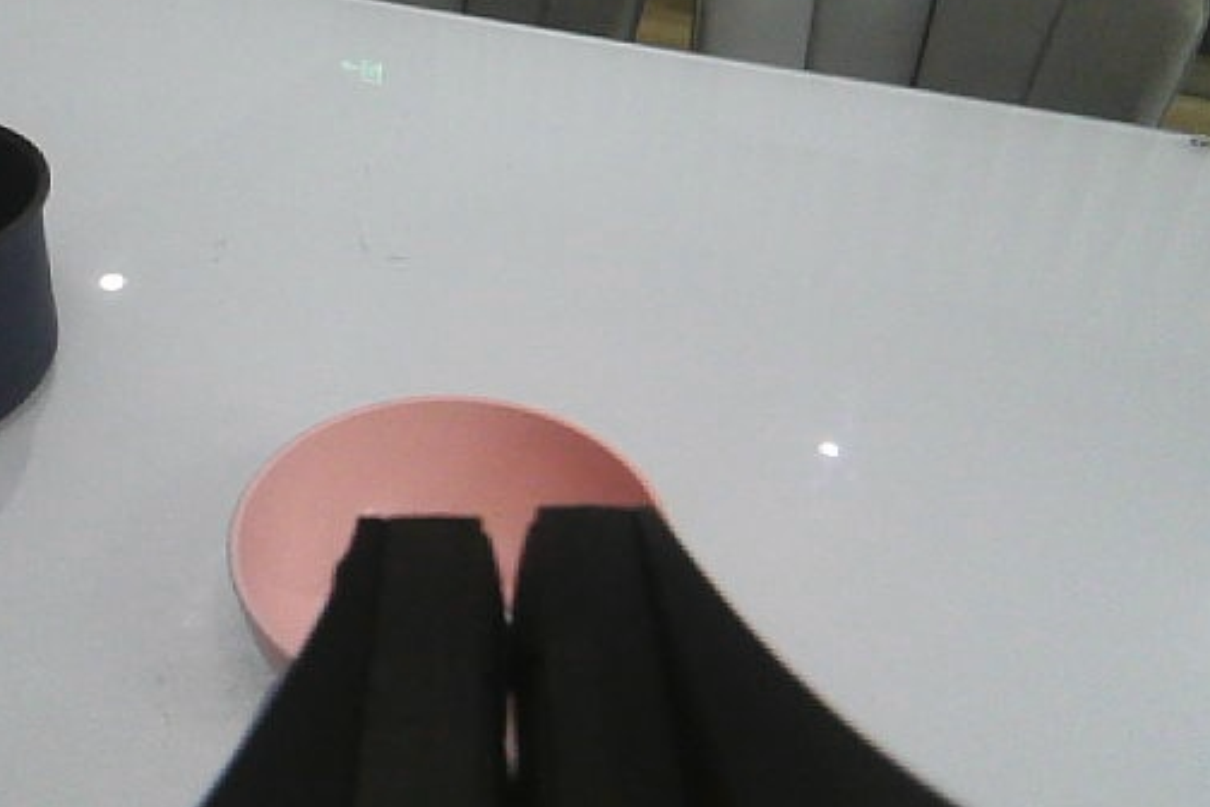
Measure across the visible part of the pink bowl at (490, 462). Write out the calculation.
True span ≈ 13.5 cm
Opposite edges: (231, 565), (610, 449)
Span in pixels = √((610 − 231)² + (565 − 449)²) = 396 px
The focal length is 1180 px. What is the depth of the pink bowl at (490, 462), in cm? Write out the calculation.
Depth = focal length × true span ÷ span in pixels = 1180 × 13.5 ÷ 396 = 40.2 cm
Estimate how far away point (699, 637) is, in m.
0.09
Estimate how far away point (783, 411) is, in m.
0.53
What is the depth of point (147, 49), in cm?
86.4
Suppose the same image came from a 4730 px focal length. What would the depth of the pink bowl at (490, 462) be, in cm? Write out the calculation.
Depth = focal length × true span ÷ span in pixels = 4730 × 13.5 ÷ 396 = 161.2 cm
